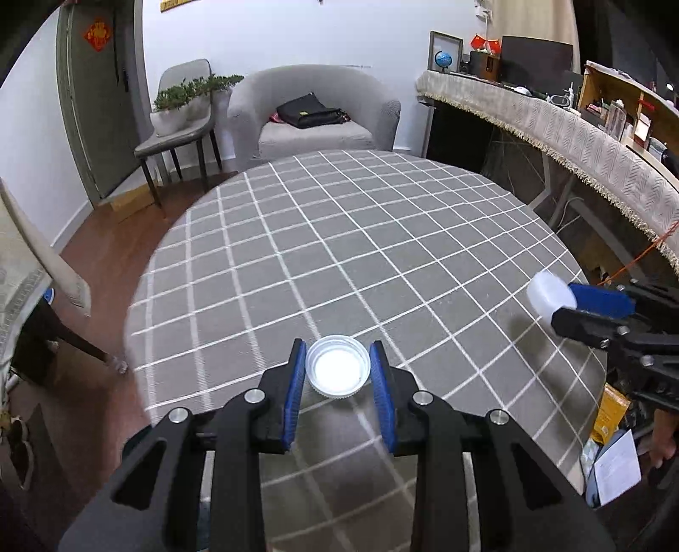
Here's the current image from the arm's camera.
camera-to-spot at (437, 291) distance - 19 cm
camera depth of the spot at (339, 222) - 25 cm
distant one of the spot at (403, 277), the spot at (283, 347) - The spot at (403, 277)
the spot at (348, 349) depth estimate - 12 cm
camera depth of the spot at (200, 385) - 14 cm
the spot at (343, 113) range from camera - 108 cm
